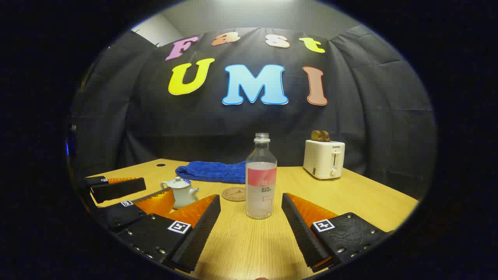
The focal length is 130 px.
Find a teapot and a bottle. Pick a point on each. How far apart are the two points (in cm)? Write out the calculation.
Teapot: pixel (181, 191), depth ~ 22.2 cm
Bottle: pixel (261, 182), depth ~ 20.1 cm
Gap in the image plane ~ 17.1 cm
Depth gap = 22.2 - 20.1 = 2.1 cm
Straight-line distance = sqrt(gap in the image plane**2 + depth gap**2) = sqrt(17.1**2 + 2.1**2) = 17.2 cm
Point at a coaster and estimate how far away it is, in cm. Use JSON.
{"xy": [234, 193], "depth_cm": 33.4}
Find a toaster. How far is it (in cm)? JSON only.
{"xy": [323, 158], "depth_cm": 38.7}
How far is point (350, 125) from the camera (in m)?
0.588
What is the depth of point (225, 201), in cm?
29.4
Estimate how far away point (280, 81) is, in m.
0.621
